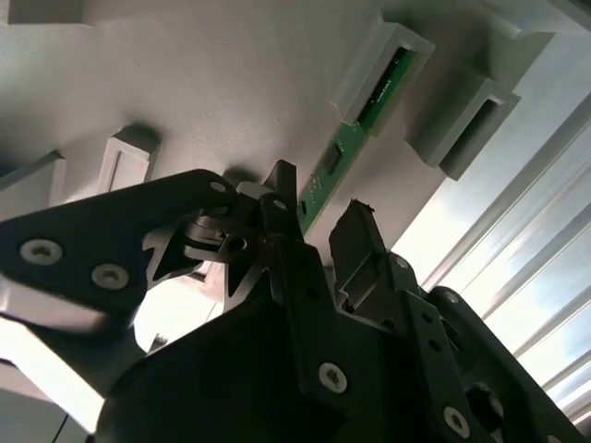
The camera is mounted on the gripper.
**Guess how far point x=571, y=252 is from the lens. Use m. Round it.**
0.19 m

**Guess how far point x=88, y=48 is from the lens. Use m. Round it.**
0.14 m

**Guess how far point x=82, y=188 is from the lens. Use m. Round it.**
0.17 m

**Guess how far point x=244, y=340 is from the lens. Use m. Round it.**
0.07 m

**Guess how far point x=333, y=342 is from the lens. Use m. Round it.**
0.07 m

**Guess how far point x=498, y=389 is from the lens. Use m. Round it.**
0.09 m

